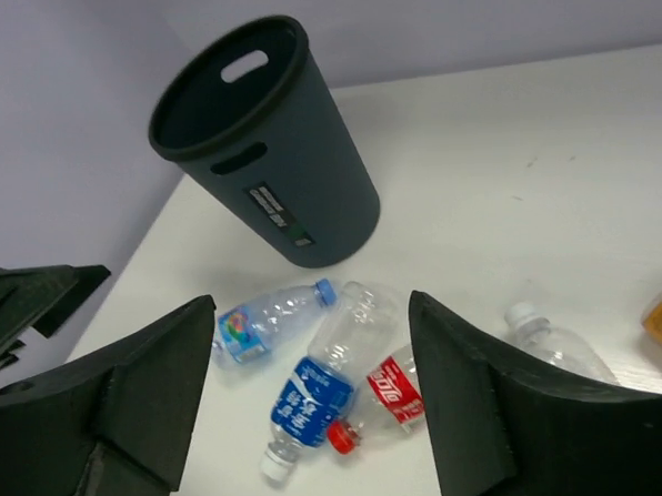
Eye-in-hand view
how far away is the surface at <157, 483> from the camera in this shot It's roughly 0.099 m from the lens.
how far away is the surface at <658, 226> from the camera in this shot It's roughly 0.421 m from the lens.
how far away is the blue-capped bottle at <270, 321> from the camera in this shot It's roughly 0.513 m from the lens.
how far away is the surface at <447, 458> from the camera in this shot It's roughly 0.106 m from the lens.
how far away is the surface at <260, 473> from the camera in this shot It's roughly 0.462 m from the lens.
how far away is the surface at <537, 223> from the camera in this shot It's roughly 0.479 m from the lens.
